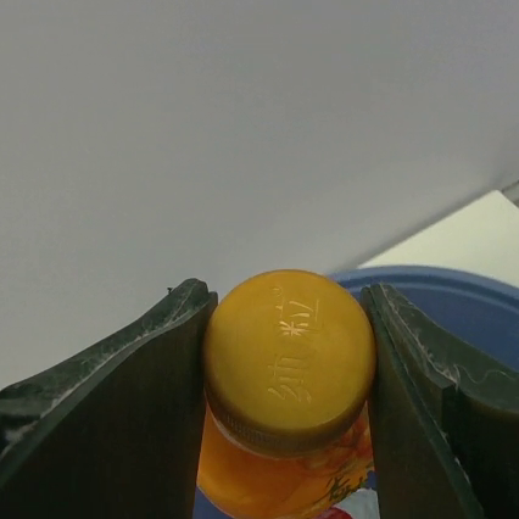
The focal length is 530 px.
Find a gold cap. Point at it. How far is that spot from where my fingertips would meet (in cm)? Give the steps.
Where the fingertips would meet: at (287, 293), depth ≈ 14.9 cm
Gold cap: at (289, 356), depth ≈ 10.7 cm
Forward = object depth − fingertip depth = 10.7 − 14.9 = -4.2 cm
Right of the fingertips ≈ 0.1 cm
Down from the fingertips ≈ 0.8 cm
Straight-line distance = √(forward² + right² + down²) = √((-4.2)² + 0.1² + 0.8²) = 4.3 cm
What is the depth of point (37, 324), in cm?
51.5
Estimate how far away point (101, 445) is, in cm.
6.4
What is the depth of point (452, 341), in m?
0.10
